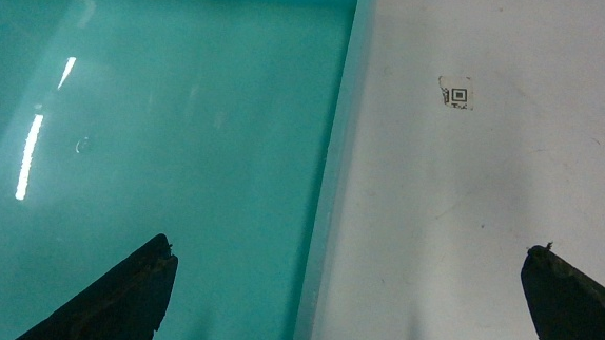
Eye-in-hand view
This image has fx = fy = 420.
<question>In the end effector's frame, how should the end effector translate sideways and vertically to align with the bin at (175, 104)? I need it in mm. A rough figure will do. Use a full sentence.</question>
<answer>It's 88 millimeters left and 26 millimeters down in the gripper's frame.</answer>
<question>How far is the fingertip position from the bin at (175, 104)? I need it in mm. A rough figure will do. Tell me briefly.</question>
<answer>I'd put it at 173 millimeters.</answer>
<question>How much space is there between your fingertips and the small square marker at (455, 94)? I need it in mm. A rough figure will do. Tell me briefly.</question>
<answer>Estimated at 150 millimeters.</answer>
